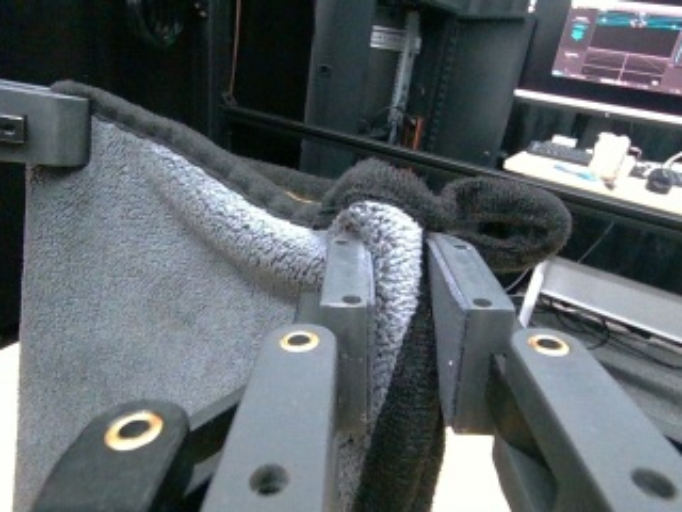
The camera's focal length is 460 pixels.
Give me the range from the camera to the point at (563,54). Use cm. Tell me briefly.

Looks like 135.6 centimeters.

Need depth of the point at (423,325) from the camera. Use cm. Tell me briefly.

I'd estimate 8.9 centimeters.

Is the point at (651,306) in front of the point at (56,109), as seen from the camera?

no

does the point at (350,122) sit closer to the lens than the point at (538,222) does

no

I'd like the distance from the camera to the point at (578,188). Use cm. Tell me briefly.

Looks like 101.6 centimeters.

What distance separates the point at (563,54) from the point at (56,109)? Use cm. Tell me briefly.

~152.4 centimeters

